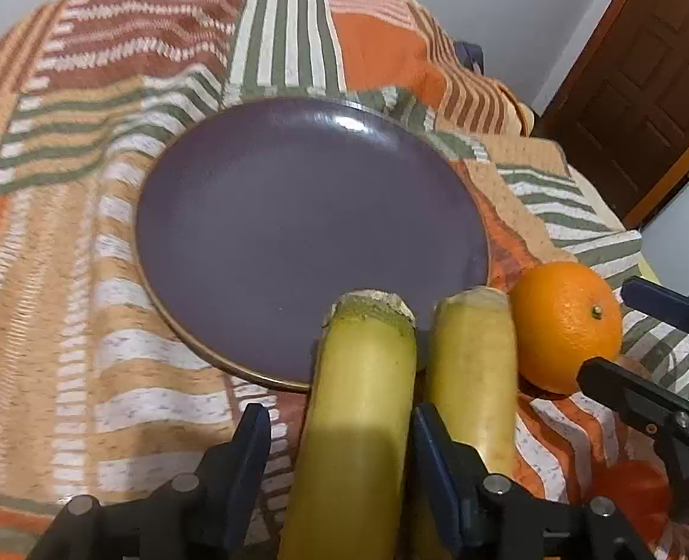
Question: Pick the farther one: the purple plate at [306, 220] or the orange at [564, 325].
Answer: The purple plate, it's more distant.

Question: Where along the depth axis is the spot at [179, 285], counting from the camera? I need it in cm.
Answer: About 14.9cm from the camera.

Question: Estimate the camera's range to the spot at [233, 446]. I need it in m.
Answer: 0.087m from the camera.

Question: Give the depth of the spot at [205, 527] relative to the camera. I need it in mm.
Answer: Looks like 61mm.

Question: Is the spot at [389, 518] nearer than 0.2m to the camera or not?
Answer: Yes

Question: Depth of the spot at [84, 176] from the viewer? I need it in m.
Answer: The camera is 0.193m from the spot at [84, 176].

